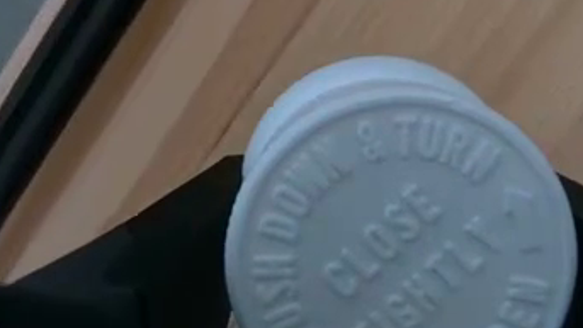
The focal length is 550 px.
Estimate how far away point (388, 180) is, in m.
0.070
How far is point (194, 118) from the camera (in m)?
0.214
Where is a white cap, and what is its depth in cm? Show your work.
Pixel: (401, 247)
Opposite edges: (230, 225), (571, 225)
Apparent span = 571 - 230 = 341 px
True span ~ 4.4 cm
Depth = focal length * true span / apparent span = 550 * 4.4 / 341 = 7.1 cm
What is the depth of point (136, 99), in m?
0.221
